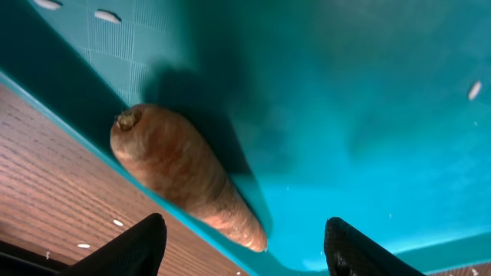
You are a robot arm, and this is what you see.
Suppose the fingertips of the gripper sit at the origin. Along the camera axes, x right, y down, z forward, where is the carrot, in m? (-0.026, -0.031, -0.019)
